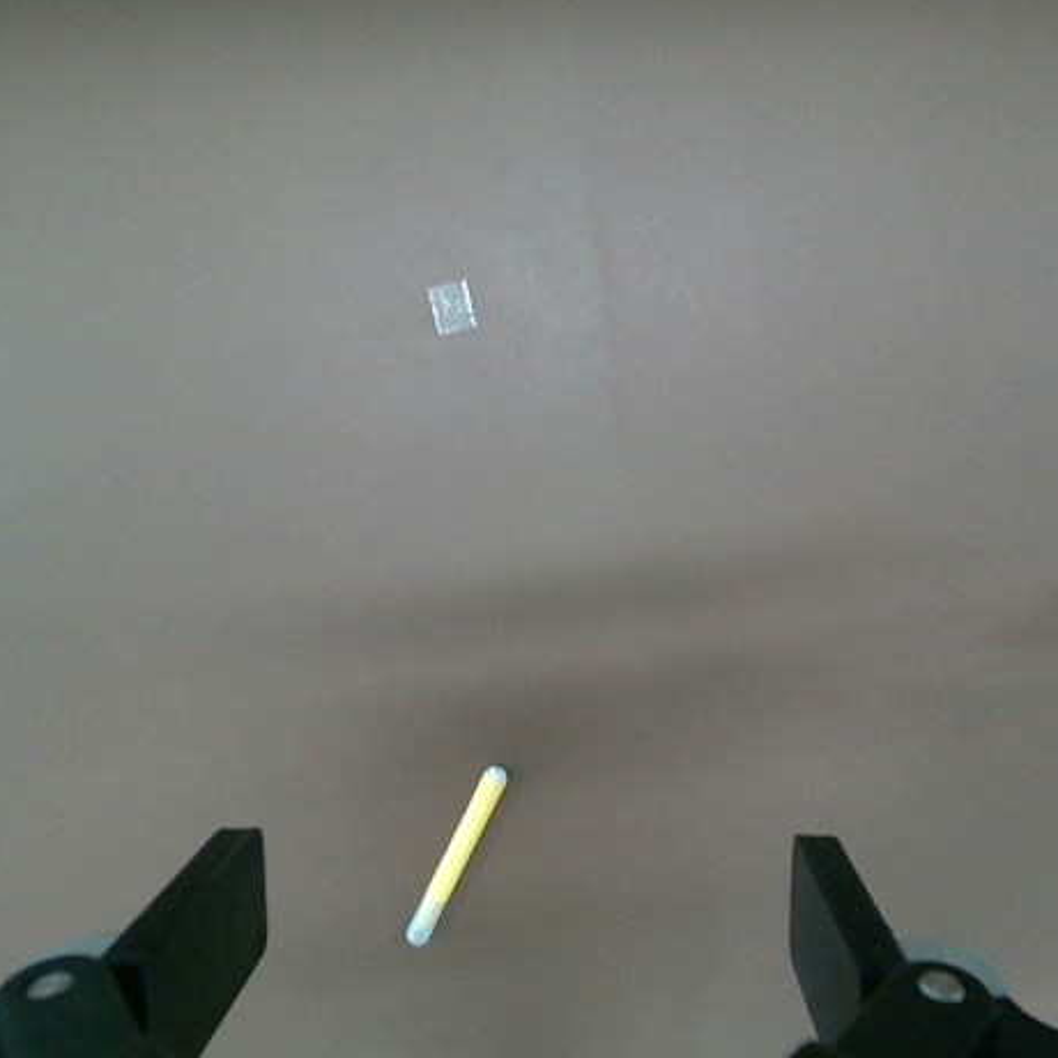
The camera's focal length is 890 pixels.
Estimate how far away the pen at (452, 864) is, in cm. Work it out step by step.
Physical span ≈ 13.8 cm
Endpoints: (413, 946), (501, 767)
Span in pixels = √((501 − 413)² + (946 − 767)²) = 199 px
Depth = focal length × physical span / span in pixels = 890 × 13.8 / 199 = 61.7 cm
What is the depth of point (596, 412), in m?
0.56
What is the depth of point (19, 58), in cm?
52.4
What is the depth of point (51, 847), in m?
0.59
